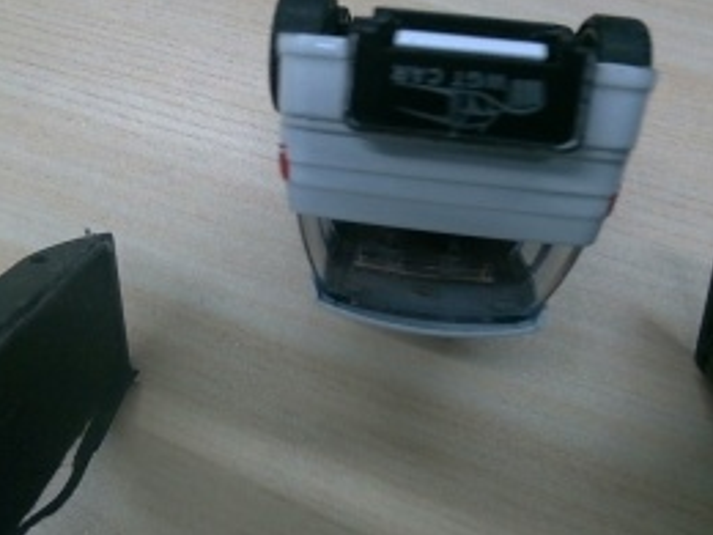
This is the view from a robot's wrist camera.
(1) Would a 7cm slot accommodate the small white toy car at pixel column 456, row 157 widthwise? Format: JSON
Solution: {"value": true}
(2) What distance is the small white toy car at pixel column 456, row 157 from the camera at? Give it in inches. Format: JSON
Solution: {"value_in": 2.3}
